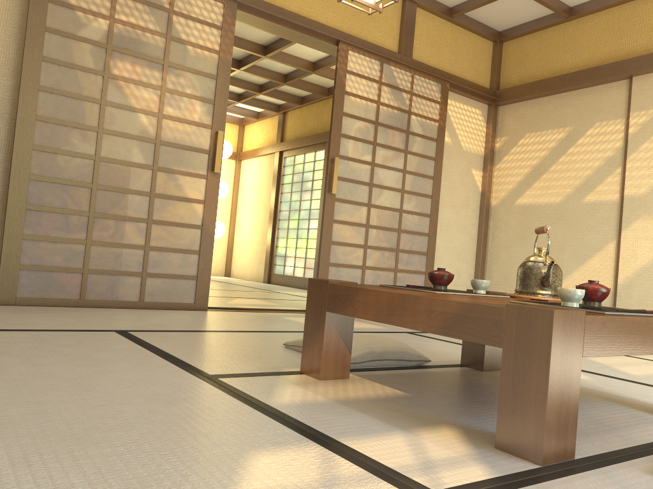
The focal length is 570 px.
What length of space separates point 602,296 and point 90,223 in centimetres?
300

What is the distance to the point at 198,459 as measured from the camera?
111cm

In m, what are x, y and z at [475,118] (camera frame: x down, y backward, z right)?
(-1.30, -5.82, 1.53)

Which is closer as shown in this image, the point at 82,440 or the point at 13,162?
the point at 82,440

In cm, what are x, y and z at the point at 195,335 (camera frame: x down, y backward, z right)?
(45, -277, -64)

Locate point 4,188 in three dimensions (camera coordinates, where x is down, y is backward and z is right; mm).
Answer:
(-335, -3397, -1936)

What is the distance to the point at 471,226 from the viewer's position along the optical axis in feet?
19.1

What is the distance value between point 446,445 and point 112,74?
3240mm

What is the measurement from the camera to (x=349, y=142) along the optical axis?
4.76m

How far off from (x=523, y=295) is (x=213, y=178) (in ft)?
8.29

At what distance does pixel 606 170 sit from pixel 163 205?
12.2ft

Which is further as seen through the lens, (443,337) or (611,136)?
(611,136)

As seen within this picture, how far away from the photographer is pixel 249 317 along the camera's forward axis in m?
3.82

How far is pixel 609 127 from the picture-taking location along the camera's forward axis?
494 centimetres

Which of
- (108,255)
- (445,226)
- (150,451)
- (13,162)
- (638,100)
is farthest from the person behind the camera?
(445,226)

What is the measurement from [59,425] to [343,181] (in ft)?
12.1

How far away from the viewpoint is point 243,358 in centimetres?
227

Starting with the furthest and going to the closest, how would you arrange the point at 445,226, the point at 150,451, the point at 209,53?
the point at 445,226 > the point at 209,53 > the point at 150,451

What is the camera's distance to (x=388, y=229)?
5.03 metres

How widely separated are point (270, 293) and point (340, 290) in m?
4.80

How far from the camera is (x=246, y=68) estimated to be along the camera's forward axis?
25.1 ft

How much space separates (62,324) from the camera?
2734 millimetres

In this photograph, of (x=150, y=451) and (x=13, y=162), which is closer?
(x=150, y=451)
